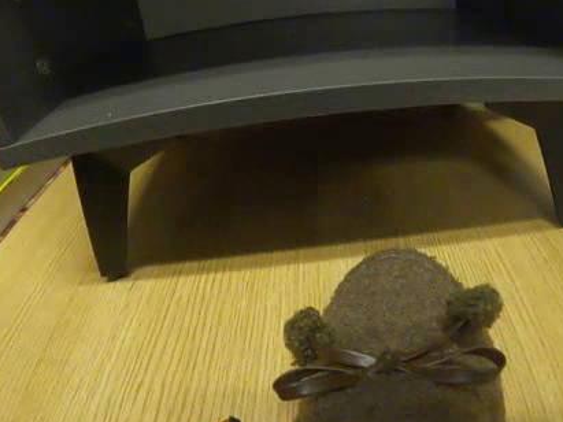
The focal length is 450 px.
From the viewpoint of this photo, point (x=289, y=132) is 423 millimeters away.
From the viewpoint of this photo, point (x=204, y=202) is 340 millimeters away.
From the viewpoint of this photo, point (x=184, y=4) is 407 millimeters away.
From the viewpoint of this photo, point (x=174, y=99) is 211 millimeters away.
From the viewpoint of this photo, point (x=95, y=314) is 254 millimeters away.
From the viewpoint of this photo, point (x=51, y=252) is 318 millimeters away.
